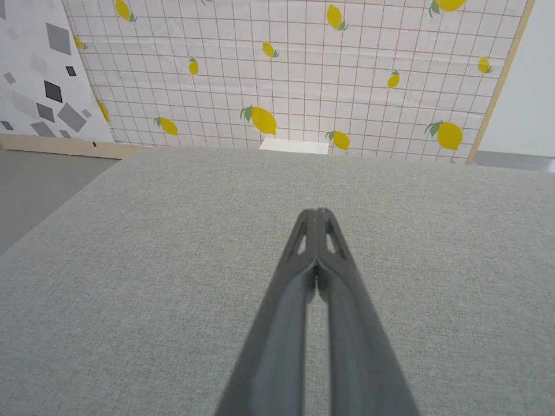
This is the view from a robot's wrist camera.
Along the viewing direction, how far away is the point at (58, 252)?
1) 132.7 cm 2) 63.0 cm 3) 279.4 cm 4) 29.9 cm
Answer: 4
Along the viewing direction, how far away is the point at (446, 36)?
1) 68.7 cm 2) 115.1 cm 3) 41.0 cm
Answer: 1
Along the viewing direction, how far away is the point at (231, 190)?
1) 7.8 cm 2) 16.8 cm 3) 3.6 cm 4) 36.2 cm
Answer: 4
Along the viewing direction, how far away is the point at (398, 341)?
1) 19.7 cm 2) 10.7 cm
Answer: 1
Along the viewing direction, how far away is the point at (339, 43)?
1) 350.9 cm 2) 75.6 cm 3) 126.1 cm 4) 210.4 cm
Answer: 2
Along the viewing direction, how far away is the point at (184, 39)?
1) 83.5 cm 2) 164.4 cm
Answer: 1
